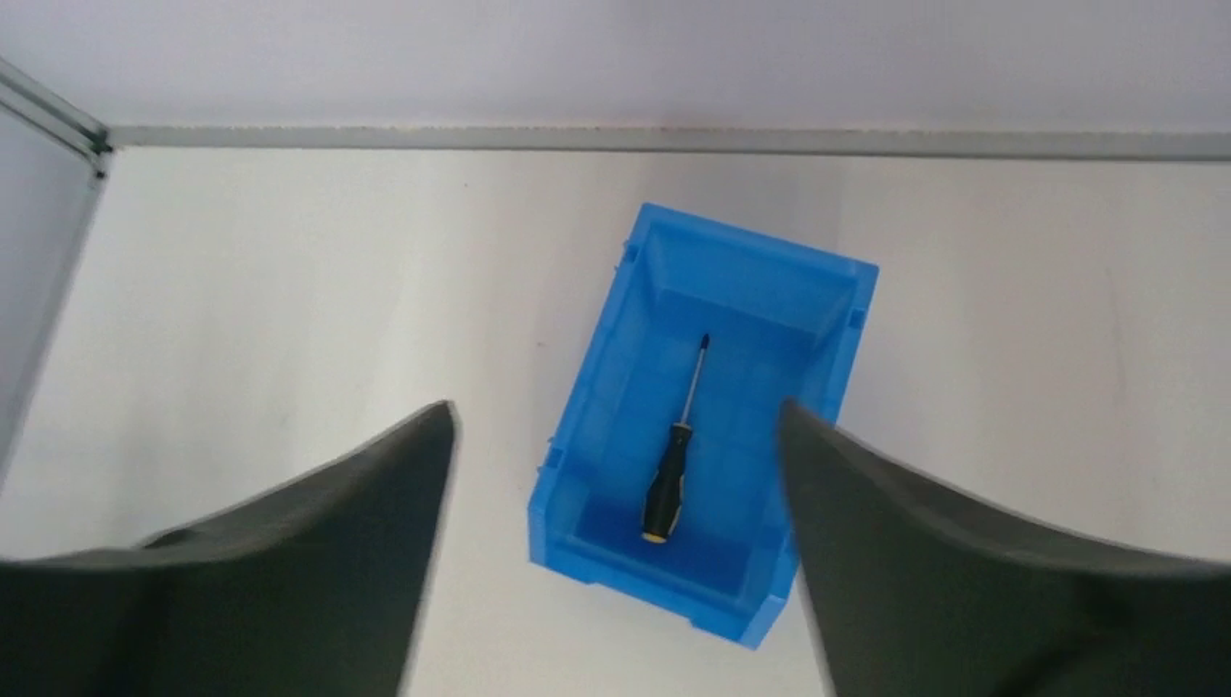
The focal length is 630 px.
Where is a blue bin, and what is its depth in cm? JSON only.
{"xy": [720, 282], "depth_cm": 45.1}
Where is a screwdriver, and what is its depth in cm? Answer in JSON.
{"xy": [664, 497], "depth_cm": 43.7}
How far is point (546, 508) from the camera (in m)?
0.359
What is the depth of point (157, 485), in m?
0.512
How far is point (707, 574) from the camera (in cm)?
43.9
